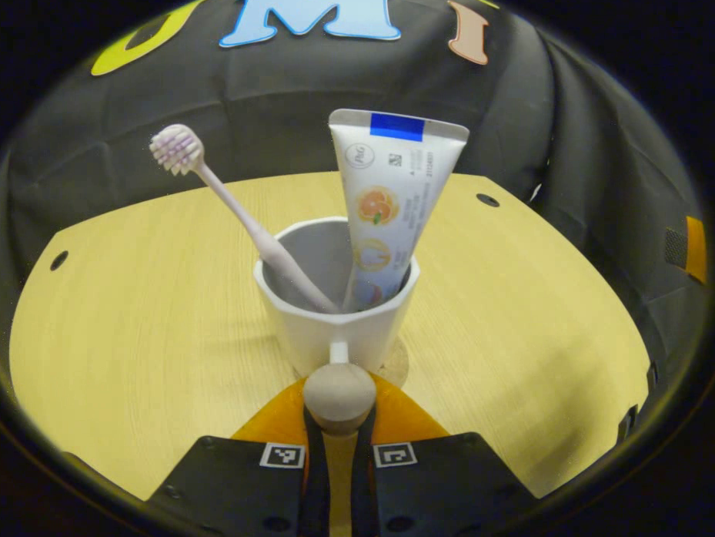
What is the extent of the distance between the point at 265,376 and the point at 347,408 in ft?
0.374

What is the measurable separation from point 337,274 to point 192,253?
214 millimetres

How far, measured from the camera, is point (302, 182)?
450 millimetres

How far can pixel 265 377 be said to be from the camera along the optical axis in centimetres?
16.3

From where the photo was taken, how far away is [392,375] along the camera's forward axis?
17.6 cm

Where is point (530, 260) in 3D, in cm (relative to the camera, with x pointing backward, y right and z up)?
(-33.2, 28.5, 1.7)

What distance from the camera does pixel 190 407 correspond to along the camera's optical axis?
0.427 ft

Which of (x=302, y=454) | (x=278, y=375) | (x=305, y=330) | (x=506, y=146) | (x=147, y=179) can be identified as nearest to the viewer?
(x=302, y=454)

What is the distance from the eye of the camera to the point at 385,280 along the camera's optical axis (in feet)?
0.424

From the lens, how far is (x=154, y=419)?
0.351 ft

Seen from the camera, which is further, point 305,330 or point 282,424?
point 305,330

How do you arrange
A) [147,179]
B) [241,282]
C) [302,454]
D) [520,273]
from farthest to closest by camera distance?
[147,179] > [520,273] > [241,282] > [302,454]

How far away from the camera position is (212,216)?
0.330 m

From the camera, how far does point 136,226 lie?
0.300 m

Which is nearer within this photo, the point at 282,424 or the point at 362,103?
the point at 282,424

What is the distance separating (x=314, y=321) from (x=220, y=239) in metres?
0.252

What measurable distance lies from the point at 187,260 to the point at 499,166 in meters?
0.838

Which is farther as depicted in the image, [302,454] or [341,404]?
[341,404]

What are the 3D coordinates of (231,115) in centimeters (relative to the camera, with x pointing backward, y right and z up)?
(-36.3, -24.7, 36.1)

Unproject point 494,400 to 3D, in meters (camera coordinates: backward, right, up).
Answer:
(-0.164, 0.125, -0.129)

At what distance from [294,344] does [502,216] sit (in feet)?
1.586

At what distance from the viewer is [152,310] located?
18.8cm

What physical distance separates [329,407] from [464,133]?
132mm
